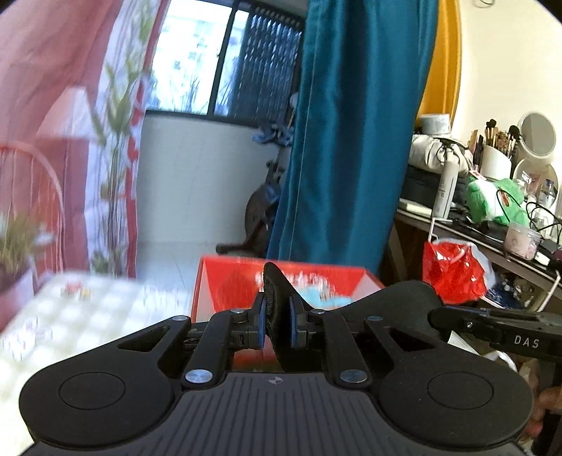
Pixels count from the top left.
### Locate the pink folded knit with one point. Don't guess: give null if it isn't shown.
null

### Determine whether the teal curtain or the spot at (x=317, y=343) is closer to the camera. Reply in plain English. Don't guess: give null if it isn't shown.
The spot at (x=317, y=343) is closer to the camera.

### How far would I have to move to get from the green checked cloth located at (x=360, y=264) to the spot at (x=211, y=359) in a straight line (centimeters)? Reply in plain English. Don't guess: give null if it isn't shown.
null

